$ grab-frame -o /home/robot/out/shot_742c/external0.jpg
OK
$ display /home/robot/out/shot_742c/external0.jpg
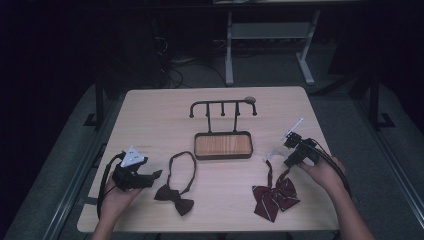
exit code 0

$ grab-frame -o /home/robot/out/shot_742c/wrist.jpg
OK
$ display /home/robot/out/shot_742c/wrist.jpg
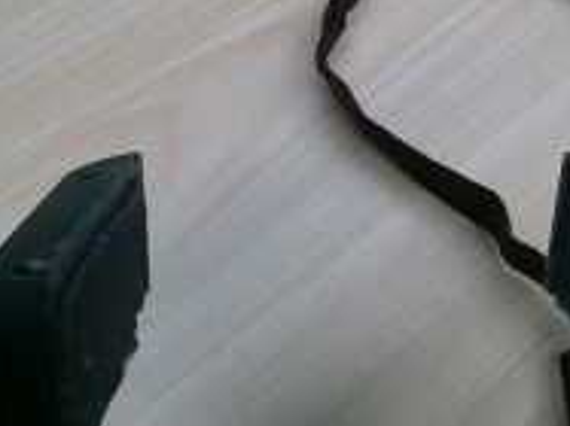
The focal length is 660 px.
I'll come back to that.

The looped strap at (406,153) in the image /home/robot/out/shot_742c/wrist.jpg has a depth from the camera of 16.6 cm.
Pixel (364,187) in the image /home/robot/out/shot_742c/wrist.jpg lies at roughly 16.9 cm from the camera.
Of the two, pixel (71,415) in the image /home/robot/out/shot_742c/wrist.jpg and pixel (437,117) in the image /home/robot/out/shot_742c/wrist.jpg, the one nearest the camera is pixel (71,415) in the image /home/robot/out/shot_742c/wrist.jpg.
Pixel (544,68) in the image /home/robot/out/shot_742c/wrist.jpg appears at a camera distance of 18.1 cm.
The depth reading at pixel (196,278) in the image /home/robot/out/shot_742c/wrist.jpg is 16.1 cm.
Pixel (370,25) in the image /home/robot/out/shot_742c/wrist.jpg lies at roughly 19.2 cm from the camera.
